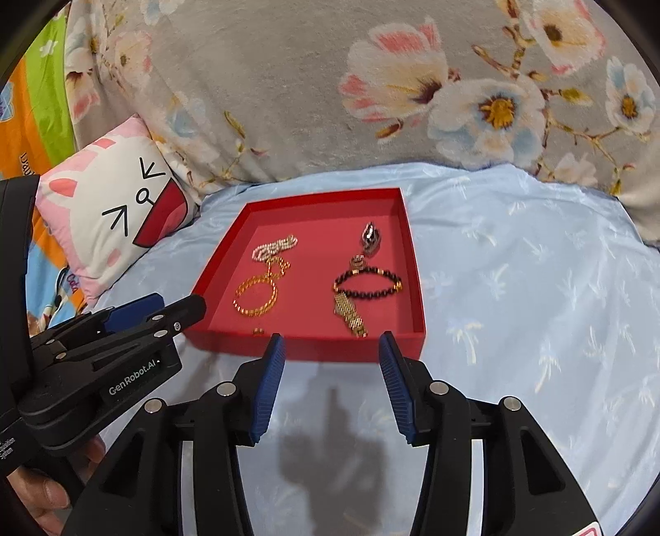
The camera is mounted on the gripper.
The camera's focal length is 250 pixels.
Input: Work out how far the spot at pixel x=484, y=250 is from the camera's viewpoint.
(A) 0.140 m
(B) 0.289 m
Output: B
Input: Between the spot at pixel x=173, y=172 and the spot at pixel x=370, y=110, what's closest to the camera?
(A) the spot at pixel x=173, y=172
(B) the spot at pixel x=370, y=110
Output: B
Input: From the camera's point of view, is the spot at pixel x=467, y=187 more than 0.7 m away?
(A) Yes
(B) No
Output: B
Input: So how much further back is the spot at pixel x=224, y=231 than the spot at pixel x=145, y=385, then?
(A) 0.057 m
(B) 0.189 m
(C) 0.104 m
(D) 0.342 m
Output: D
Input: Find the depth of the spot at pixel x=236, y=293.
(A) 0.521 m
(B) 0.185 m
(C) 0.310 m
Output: C
